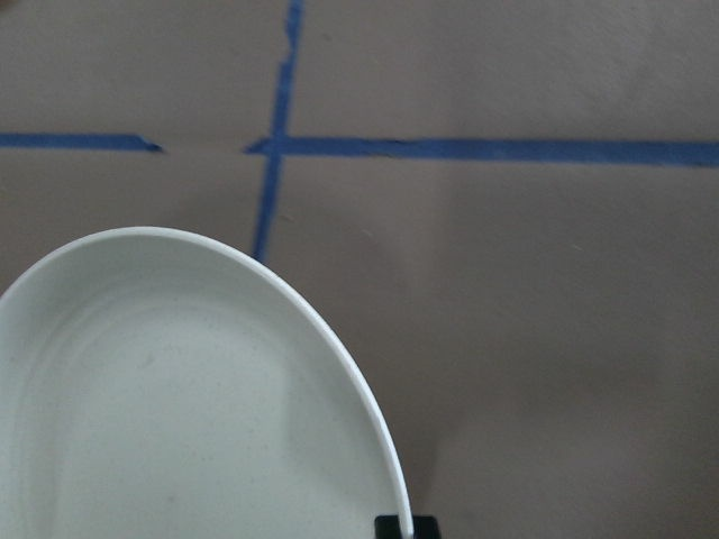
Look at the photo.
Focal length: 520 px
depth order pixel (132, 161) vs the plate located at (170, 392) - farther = pixel (132, 161)
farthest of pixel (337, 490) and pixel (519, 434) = pixel (519, 434)
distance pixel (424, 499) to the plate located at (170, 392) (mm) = 114
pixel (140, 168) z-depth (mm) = 295
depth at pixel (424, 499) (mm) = 221
